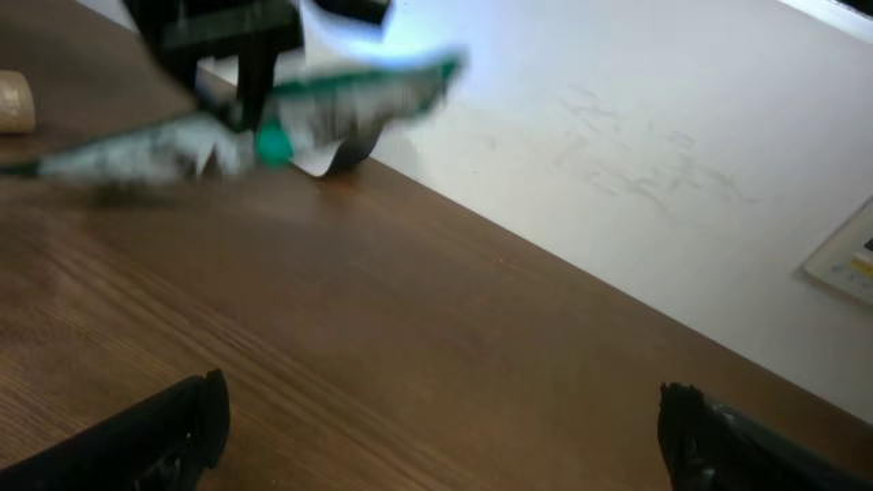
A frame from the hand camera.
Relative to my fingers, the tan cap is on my left.
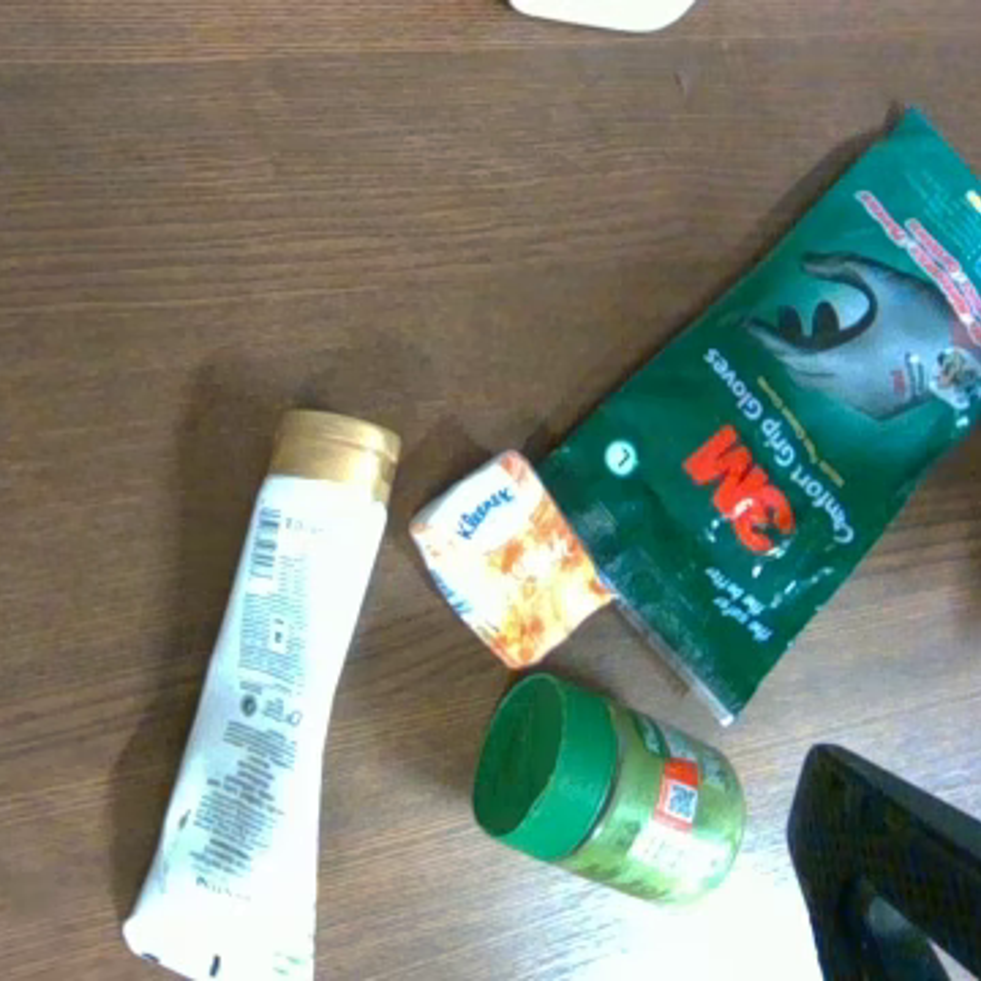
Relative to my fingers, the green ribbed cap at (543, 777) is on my right.
